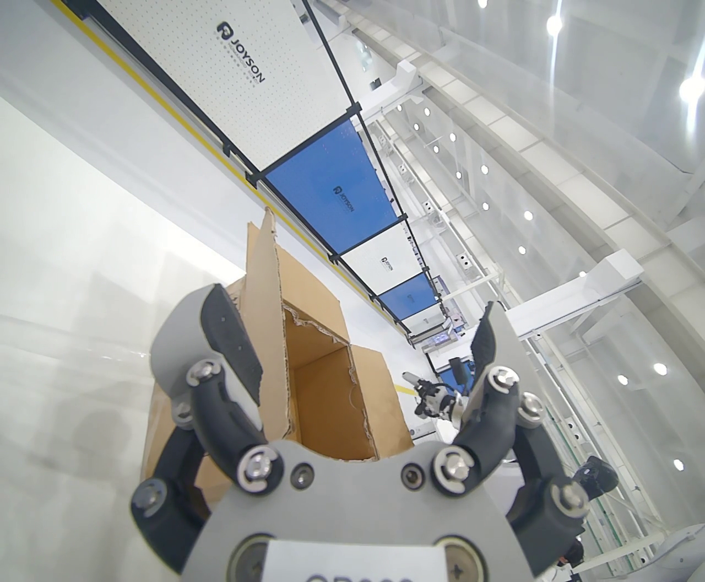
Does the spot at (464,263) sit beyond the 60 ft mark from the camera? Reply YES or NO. NO
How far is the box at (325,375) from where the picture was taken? approx. 1.9 ft
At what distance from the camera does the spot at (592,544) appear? approx. 19.8 ft
